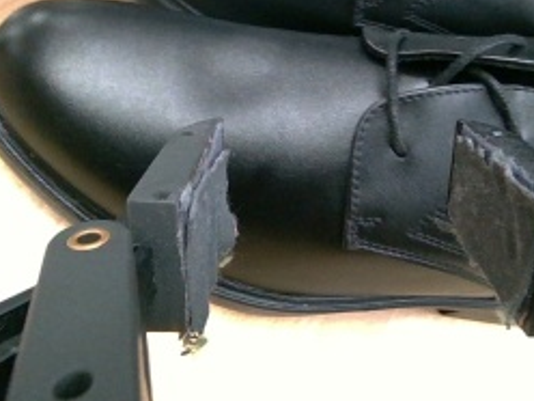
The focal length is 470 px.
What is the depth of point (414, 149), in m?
0.137
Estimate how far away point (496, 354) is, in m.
0.212
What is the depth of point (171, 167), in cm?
8.3
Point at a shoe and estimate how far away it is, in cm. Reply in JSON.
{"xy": [100, 74], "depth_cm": 14.4}
